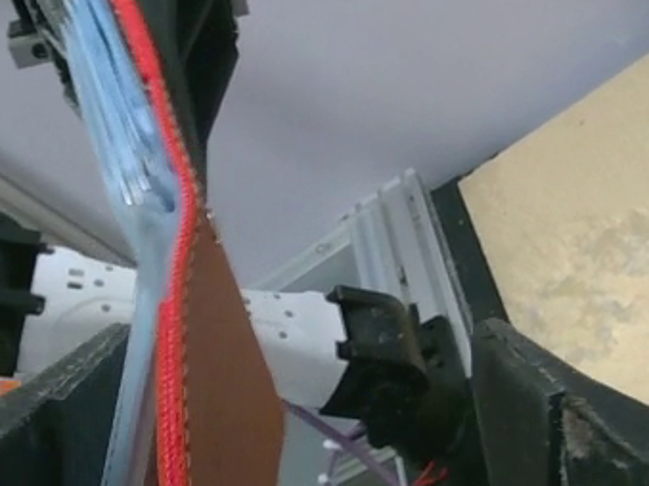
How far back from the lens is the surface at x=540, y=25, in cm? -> 68.1
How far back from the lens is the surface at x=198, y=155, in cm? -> 19.4
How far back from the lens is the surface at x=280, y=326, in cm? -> 47.1
